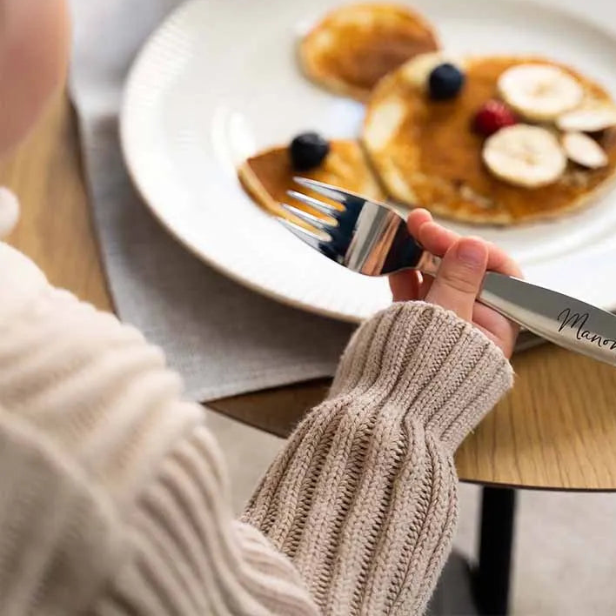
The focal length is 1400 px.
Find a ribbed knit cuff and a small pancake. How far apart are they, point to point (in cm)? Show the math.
Ribbed knit cuff: at (425, 368), depth ≈ 45.6 cm
Small pancake: at (454, 151), depth ≈ 59.0 cm
Difference across the image ≈ 8.4 cm
Depth difference = 59.0 - 45.6 = 13.4 cm
Total distance = sqrt(difference across the image^2 + depth difference^2) = sqrt(8.4^2 + 13.4^2) = 15.8 cm
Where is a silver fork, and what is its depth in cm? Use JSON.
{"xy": [506, 295], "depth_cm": 46.7}
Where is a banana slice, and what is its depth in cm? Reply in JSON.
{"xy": [525, 156], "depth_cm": 57.4}
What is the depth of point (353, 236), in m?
0.494
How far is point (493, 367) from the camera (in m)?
0.458
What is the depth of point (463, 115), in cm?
60.5
